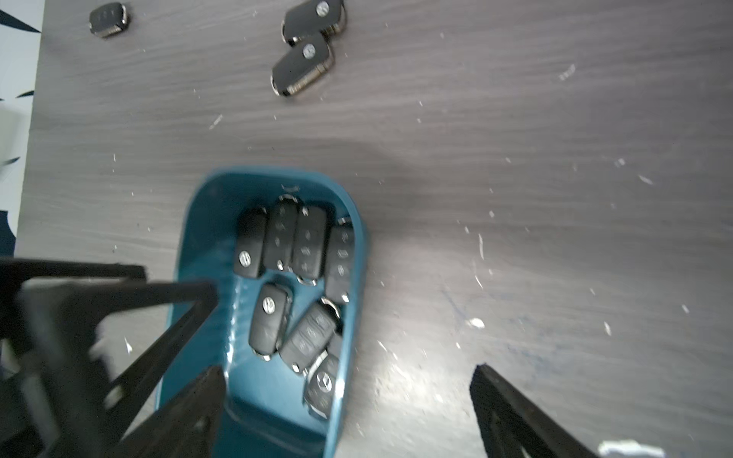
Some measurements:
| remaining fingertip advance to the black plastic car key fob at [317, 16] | 0.247 metres |
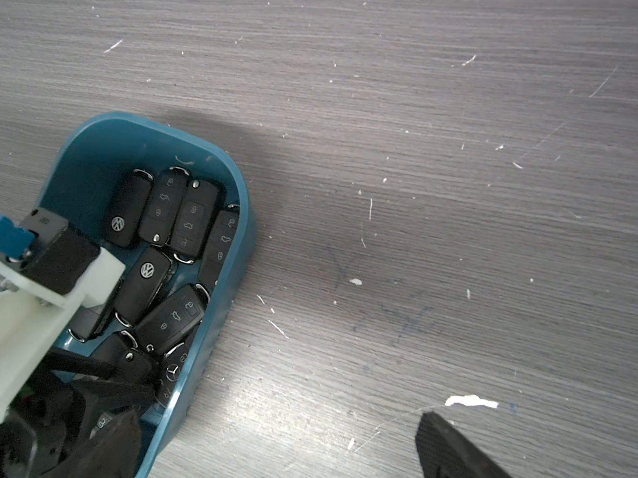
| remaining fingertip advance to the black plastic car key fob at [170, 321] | 0.128 metres |
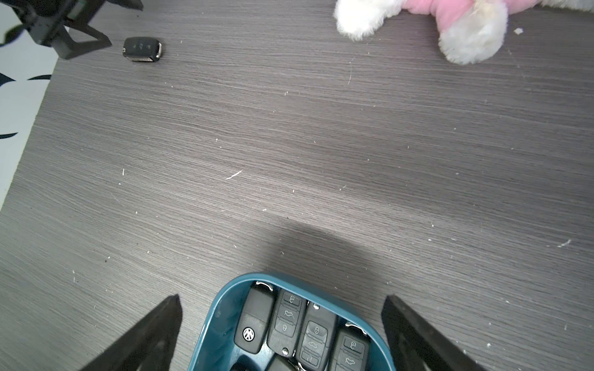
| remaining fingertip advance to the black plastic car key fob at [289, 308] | 0.076 metres |
